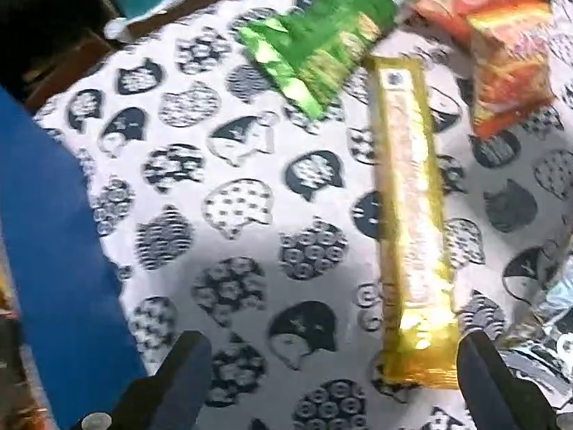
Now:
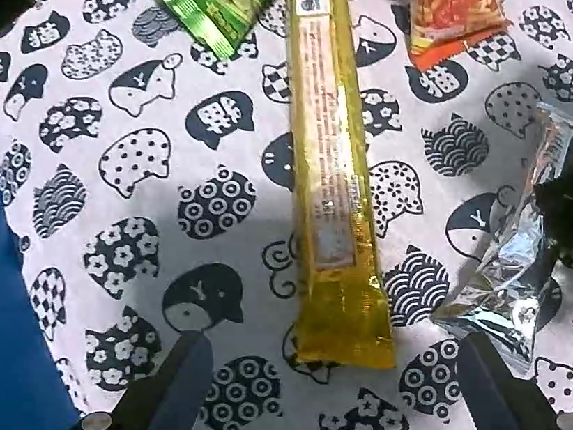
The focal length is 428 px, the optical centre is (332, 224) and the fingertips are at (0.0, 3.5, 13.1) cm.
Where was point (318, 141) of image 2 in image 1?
[406, 202]
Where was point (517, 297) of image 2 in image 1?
[561, 332]
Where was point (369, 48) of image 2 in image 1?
[439, 118]
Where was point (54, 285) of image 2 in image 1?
[160, 312]
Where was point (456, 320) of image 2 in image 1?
[511, 351]
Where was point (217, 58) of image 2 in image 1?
[308, 119]
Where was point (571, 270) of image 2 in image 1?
out of view
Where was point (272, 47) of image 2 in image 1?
[356, 113]
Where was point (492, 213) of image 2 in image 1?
[539, 264]
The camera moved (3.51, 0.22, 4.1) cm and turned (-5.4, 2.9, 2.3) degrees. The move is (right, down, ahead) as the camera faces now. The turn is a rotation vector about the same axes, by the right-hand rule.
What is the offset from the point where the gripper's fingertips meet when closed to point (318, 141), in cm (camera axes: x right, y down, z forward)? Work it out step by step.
In image 1: (406, 202)
Lens distortion: small
Without the rotation = (406, 202) rotated by (5.4, -2.9, -2.3) degrees = (383, 159)
Parallax in x = 383 − 318 = 65 px
Pixels from centre = 383 − 332 = 51 px
Depth = (focal length × move right − pixels from centre × move ahead) ÷ parallax = (428 × 3.51 − 51 × 4.1) ÷ 65 = (1502.28 − 209.1) ÷ 65 = 1293.18 ÷ 65 = 19.9 cm
Right of the camera = (x − centre x) × depth ÷ focal length = (318 − 332) × 19.9 ÷ 428 = -0.7 cm
Down from the camera = (y − centre y) × depth ÷ focal length = (141 − 224) × 19.9 ÷ 428 = -3.9 cm
From the fingertips = (right, down, depth) − fingertips = (-0.7, -3.9, 19.9) − (0.0, 3.5, 13.1) = (-0.7, -7.4, 6.8) cm
Between the fingers? no
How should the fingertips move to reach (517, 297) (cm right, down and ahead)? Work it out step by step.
In image 1: (561, 332)
Lens distortion: too large to triangulate
Estimated depth ≈ 17.3 cm
Right of the camera ≈ 8.1 cm
Down from the camera ≈ 3.2 cm
From the fingertips = (right, down, depth) − fingertips = (8.1, 3.2, 17.3) − (0.0, 3.5, 13.1) = (8.1, -0.3, 4.2) cm
Between the fingers? no
